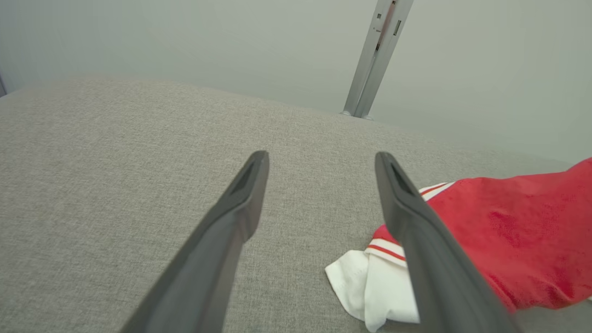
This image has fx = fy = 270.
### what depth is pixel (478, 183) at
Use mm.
It's roughly 269 millimeters from the lens.

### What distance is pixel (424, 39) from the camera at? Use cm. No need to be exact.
Approximately 61 centimeters.

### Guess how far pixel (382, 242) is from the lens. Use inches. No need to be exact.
Roughly 8 inches.

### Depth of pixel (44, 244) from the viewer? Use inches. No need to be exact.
Somewhere near 7 inches.

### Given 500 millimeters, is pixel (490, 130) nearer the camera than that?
No

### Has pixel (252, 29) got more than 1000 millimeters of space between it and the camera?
No

